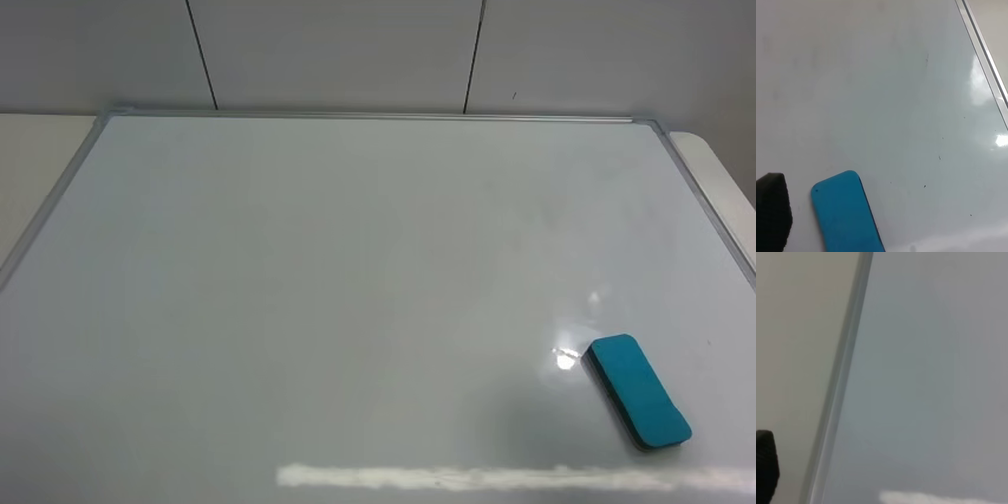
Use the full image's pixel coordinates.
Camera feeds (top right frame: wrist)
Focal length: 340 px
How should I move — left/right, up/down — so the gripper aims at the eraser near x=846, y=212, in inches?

3.2 to the left, then 5.6 down

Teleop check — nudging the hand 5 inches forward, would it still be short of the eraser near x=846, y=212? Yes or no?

yes

